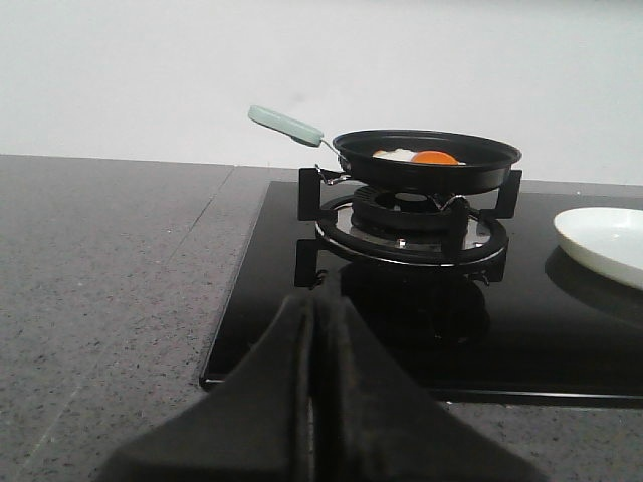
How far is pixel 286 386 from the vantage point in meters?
0.077

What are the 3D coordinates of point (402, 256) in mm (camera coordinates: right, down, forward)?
(64, 30, 396)

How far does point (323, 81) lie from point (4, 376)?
0.543 m

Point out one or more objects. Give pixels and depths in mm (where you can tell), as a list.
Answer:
- fried egg (414,157)
- pale green handle (285,125): 397 mm

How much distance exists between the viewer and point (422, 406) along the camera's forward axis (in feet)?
0.239

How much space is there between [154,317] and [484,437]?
285 mm

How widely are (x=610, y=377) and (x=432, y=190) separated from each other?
17.0 centimetres

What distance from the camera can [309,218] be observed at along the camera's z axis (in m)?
0.455

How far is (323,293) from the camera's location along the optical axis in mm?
355

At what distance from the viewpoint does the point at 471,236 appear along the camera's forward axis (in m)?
0.446

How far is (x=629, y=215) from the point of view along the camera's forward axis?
1.635ft

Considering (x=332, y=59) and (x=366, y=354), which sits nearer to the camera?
(x=366, y=354)

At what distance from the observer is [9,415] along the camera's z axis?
229mm

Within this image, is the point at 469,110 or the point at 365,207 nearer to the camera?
the point at 365,207

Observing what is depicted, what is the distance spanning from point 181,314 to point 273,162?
0.440 metres

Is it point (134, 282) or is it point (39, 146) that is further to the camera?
point (39, 146)

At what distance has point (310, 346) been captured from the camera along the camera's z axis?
4.04 inches

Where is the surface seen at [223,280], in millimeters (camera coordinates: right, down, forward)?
(-74, 47, 371)
